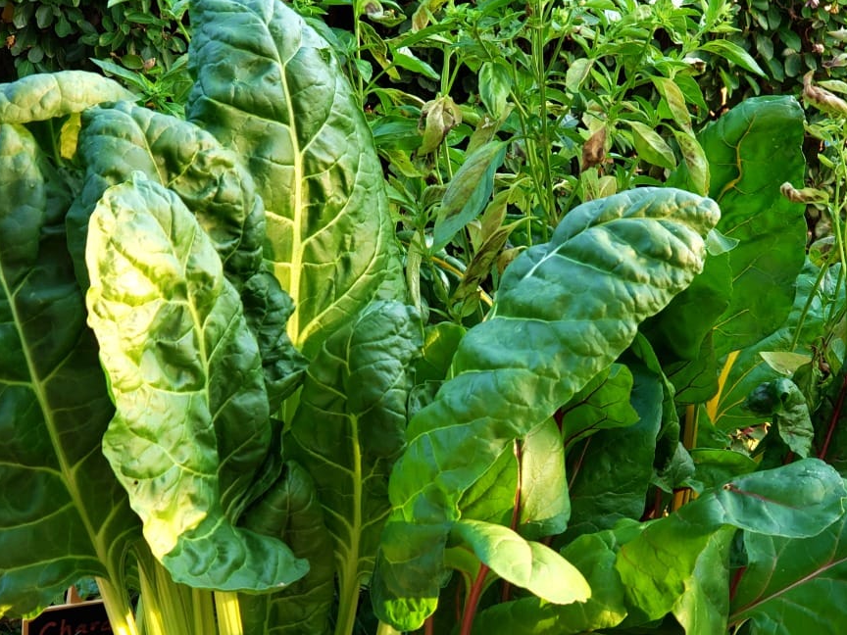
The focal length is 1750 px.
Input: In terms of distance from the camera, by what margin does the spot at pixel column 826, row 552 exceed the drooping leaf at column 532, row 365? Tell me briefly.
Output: About 15.5 cm further away.
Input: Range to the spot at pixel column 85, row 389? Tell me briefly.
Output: I'd estimate 101.0 cm.
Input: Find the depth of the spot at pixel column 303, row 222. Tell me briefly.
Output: I'd estimate 110.8 cm.
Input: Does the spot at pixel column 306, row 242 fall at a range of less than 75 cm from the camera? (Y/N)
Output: N.
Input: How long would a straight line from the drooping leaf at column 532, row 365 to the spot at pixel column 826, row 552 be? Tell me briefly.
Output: My estimate is 27.3 cm.
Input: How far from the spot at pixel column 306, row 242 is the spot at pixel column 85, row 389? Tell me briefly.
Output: Best guess: 18.8 cm.
